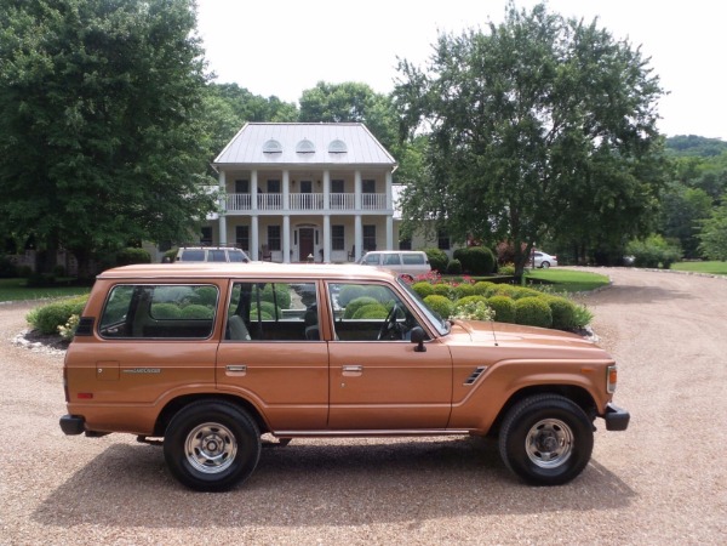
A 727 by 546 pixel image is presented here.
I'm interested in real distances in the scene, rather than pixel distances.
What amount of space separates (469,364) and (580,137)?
77.8 feet

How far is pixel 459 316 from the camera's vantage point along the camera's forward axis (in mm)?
12242

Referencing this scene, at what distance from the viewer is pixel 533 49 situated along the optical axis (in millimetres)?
27516

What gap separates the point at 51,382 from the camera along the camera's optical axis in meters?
9.48

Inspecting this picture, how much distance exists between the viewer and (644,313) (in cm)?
1845

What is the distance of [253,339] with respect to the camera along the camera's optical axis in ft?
17.4

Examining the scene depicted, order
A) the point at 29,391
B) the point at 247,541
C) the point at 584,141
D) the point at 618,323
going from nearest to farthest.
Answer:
1. the point at 247,541
2. the point at 29,391
3. the point at 618,323
4. the point at 584,141

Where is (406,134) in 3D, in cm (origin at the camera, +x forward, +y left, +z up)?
(3164, -219, 706)

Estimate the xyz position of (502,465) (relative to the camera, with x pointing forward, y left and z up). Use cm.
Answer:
(580, -129, -179)

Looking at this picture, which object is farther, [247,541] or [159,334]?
[159,334]

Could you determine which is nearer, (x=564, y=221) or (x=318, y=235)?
(x=564, y=221)

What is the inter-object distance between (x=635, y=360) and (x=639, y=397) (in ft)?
9.40

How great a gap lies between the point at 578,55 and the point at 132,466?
27.7 m

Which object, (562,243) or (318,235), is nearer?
(562,243)

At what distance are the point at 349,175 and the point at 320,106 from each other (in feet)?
97.9

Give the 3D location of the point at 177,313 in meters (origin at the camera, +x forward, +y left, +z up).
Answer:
(5.45, 1.63, -0.36)

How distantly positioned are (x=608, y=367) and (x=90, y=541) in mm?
4198

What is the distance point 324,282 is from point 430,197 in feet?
89.2

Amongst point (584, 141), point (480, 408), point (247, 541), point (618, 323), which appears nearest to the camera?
point (247, 541)

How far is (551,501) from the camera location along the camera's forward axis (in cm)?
491

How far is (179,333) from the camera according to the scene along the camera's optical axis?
525cm

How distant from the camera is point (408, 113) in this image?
30750mm

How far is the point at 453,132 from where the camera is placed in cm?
2983
